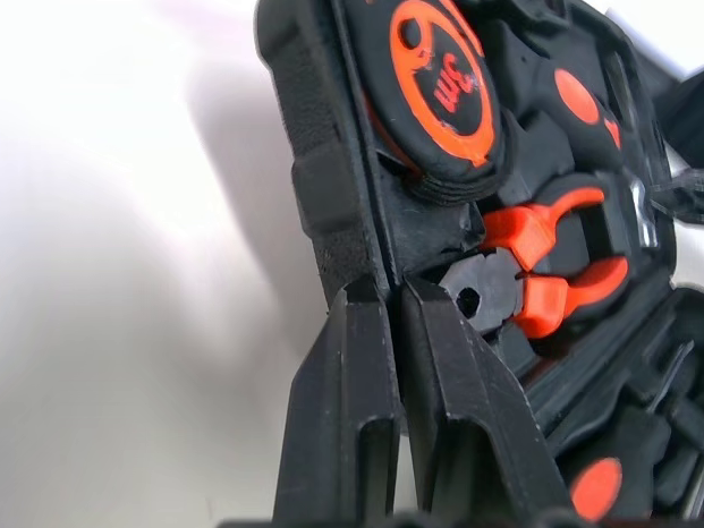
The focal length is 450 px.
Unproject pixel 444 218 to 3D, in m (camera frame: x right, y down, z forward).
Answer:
(0.025, -0.012, 0.119)

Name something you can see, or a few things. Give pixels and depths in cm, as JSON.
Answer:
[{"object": "tape measure", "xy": [441, 84], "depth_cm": 11.3}]

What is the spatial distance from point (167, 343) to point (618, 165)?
0.190 meters

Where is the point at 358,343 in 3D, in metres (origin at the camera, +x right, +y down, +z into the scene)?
(0.001, 0.012, 0.069)

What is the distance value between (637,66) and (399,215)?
20.5 centimetres

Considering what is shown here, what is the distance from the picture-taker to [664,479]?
145 millimetres

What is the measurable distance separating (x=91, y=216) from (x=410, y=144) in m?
0.089

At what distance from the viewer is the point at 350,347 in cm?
6.9

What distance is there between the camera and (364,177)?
9.2cm

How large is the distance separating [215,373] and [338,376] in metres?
0.069

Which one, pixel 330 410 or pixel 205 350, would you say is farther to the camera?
pixel 205 350

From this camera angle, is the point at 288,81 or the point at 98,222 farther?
the point at 98,222

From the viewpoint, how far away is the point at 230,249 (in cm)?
13.9

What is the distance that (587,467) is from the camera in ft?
0.421

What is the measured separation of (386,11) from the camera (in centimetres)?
10.4

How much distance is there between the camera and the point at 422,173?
109 millimetres

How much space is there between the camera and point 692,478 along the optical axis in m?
0.149

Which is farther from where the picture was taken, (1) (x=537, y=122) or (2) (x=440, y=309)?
(1) (x=537, y=122)
